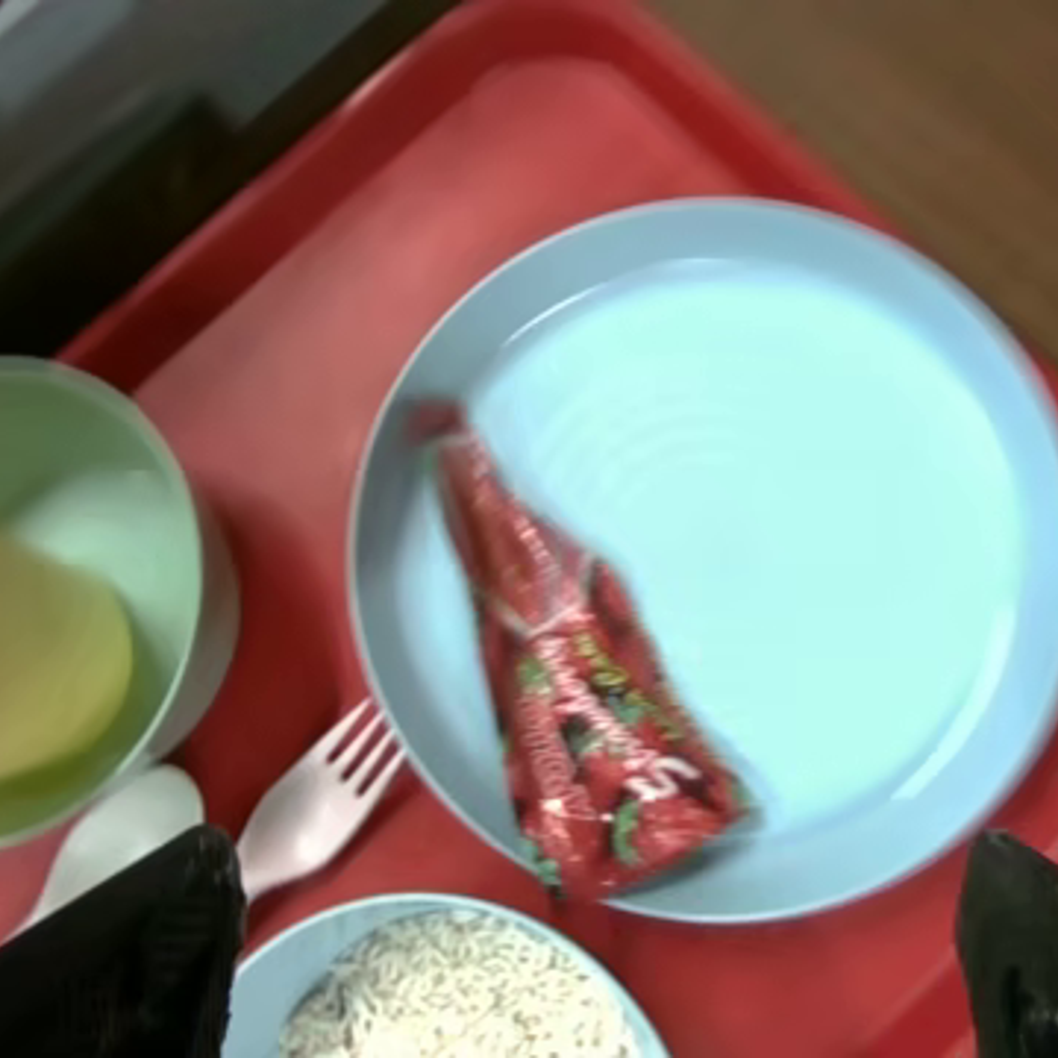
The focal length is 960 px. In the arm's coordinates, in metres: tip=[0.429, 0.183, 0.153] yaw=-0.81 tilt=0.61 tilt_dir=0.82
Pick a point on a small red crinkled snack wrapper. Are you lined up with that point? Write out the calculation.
Small red crinkled snack wrapper: at (624, 794)
Spot straight below the gripper: (627, 774)
Offset right in the image ≈ -0.001 m
Offset up in the image ≈ -0.005 m
Image right, in the arm's axes = (cos(yaw), sin(yaw)) = (cos(-0.81), sin(-0.81)) = (0.689, -0.724)
Image up, in the arm's axes = (-sin(yaw), cos(yaw)) = (0.724, 0.689)
Move = offset right × image right + offset up × image up = -0.001 × (0.689, -0.724) + (-0.005) × (0.724, 0.689) = (-0.004, -0.003) m
Target = tip + move = (0.429, 0.183) + (-0.004, -0.003) = (0.425, 0.180) m
Distance to move = √((-0.004)² + (-0.003)²) = 0.005 m
Lined up (within 0.02 m)? 0.005 < 0.02, so yes
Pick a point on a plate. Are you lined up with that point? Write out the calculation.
Plate: at (756, 398)
Spot straight below the gripper: (627, 774)
Offset right in the image ≈ 0.036 m
Offset up in the image ≈ 0.100 m
Image right, in the arm's axes = (cos(yaw), sin(yaw)) = (cos(-0.81), sin(-0.81)) = (0.689, -0.724)
Image up, in the arm's axes = (-sin(yaw), cos(yaw)) = (0.724, 0.689)
Move = offset right × image right + offset up × image up = 0.036 × (0.689, -0.724) + 0.100 × (0.724, 0.689) = (0.097, 0.043) m
Target = tip + move = (0.429, 0.183) + (0.097, 0.043) = (0.526, 0.226) m
Distance to move = √(0.097² + 0.043²) = 0.106 m
Lined up (within 0.02 m)? 0.106 ≥ 0.02, so no
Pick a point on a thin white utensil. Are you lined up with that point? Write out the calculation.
Thin white utensil: at (318, 803)
Spot straight below the gripper: (627, 774)
Offset right in the image ≈ -0.082 m
Offset up in the image ≈ -0.011 m
Image right, in the arm's axes = (cos(yaw), sin(yaw)) = (cos(-0.81), sin(-0.81)) = (0.689, -0.724)
Image up, in the arm's axes = (-sin(yaw), cos(yaw)) = (0.724, 0.689)
Move = offset right × image right + offset up × image up = -0.082 × (0.689, -0.724) + (-0.011) × (0.724, 0.689) = (-0.064, 0.052) m
Target = tip + move = (0.429, 0.183) + (-0.064, 0.052) = (0.365, 0.235) m
Distance to move = √((-0.064)² + 0.052²) = 0.082 m
Lined up (within 0.02 m)? 0.082 ≥ 0.02, so no
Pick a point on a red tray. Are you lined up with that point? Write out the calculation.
Red tray: at (545, 119)
Spot straight below the gripper: (627, 774)
Offset right in the image ≈ -0.024 m
Offset up in the image ≈ 0.190 m
Image right, in the arm's axes = (cos(yaw), sin(yaw)) = (cos(-0.81), sin(-0.81)) = (0.689, -0.724)
Image up, in the arm's axes = (-sin(yaw), cos(yaw)) = (0.724, 0.689)
Move = offset right × image right + offset up × image up = -0.024 × (0.689, -0.724) + 0.190 × (0.724, 0.689) = (0.121, 0.148) m
Target = tip + move = (0.429, 0.183) + (0.121, 0.148) = (0.550, 0.331) m
Distance to move = √(0.121² + 0.148²) = 0.191 m
Lined up (within 0.02 m)? 0.191 ≥ 0.02, so no
